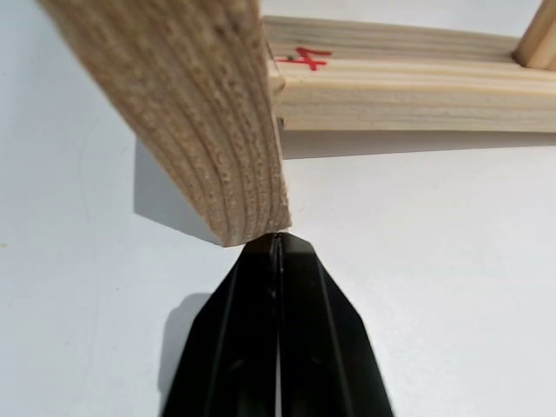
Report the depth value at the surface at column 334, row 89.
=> 9.8 cm
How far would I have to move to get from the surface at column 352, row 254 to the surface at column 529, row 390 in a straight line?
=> 6.9 cm
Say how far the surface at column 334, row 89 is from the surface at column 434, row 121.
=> 5.0 cm
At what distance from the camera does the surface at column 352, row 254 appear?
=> 10.0 cm
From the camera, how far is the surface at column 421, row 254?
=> 10.3 cm
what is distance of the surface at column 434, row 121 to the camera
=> 11.5 cm
